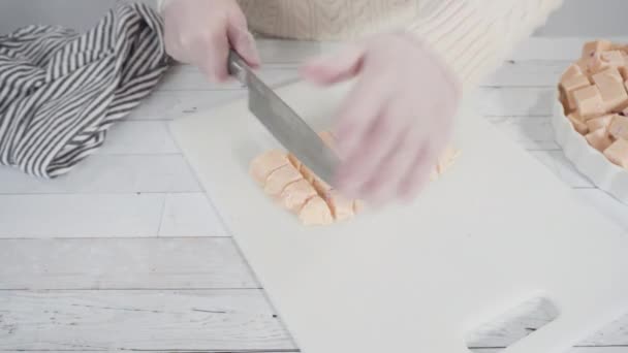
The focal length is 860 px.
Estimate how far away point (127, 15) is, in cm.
100.9
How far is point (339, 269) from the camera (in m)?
0.83
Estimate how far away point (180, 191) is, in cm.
93.5
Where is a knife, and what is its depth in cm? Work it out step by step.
Pixel: (284, 122)
Edges: (228, 59), (333, 181)
Size in the image = √((333 − 228)² + (181 − 59)²) = 161 px
Actual size ≈ 15.1 cm
Depth = focal length × actual size ÷ size in the image = 860 × 15.1 ÷ 161 = 80.7 cm
